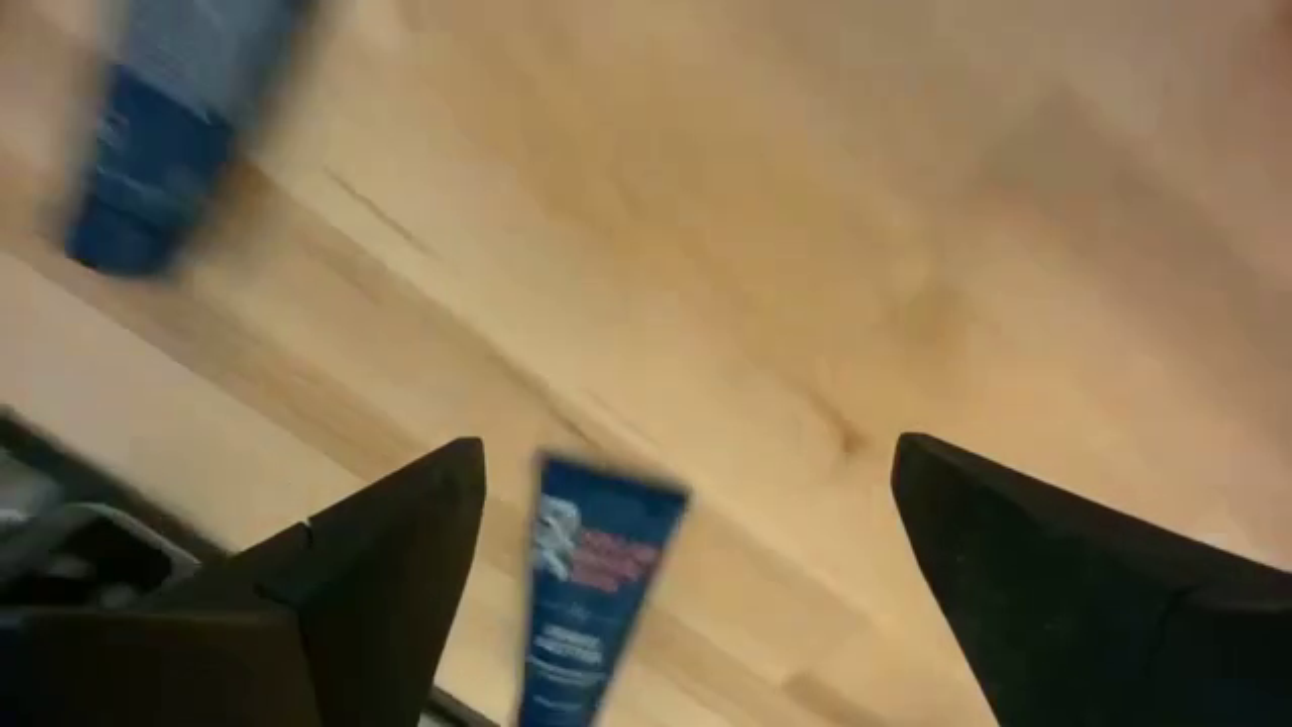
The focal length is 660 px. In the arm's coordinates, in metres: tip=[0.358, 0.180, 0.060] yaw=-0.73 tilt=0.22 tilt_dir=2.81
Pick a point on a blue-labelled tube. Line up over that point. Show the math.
Blue-labelled tube: at (590, 576)
Going straight down, the gripper lands at: (738, 326)
Error right in the picture ~ -0.039 m
Error up in the picture ~ -0.086 m
Picture right, in the arm's axes = (cos(yaw), sin(yaw)) = (cos(-0.73), sin(-0.73)) = (0.745, -0.667)
Picture up, in the arm's axes = (-sin(yaw), cos(yaw)) = (0.667, 0.745)
Move = error right * picture right + error up * picture up = -0.039 * (0.745, -0.667) + (-0.086) * (0.667, 0.745) = (-0.086, -0.038) m
Goal = tip + move = (0.358, 0.180) + (-0.086, -0.038) = (0.272, 0.142) m
Distance to move = sqrt((-0.086)**2 + (-0.038)**2) = 0.094 m
Already lined up (within 0.02 m)? 0.094 >= 0.02, so no
